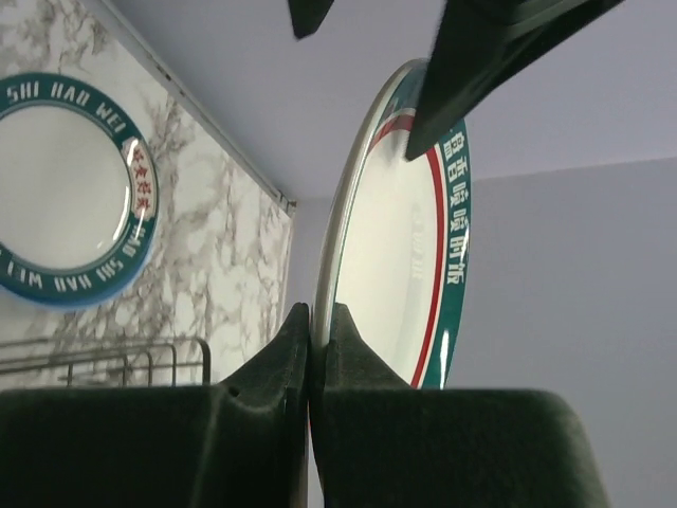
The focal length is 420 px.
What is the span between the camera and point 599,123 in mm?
622

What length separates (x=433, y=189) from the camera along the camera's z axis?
0.774 ft

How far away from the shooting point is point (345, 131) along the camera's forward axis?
697 millimetres

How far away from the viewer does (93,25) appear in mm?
440

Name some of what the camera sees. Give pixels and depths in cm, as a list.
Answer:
- green-rimmed white plate [407, 243]: 22.2 cm

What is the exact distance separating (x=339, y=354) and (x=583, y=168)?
0.780m

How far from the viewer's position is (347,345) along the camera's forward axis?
0.099 meters

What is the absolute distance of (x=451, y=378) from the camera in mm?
677

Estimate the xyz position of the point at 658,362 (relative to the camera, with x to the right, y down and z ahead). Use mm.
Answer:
(457, 153, 591)

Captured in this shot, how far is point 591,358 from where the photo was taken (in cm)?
62.2

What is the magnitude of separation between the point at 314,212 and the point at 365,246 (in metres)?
0.733

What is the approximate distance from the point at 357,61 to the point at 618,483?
0.677m

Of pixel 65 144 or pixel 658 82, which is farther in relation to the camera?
pixel 658 82

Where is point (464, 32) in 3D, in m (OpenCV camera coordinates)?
(0.033, -0.061, 0.112)

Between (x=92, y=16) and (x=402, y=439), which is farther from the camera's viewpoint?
(x=92, y=16)

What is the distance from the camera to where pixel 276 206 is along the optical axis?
0.806 meters

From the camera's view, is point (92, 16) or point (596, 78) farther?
point (596, 78)

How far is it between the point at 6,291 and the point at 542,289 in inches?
27.29
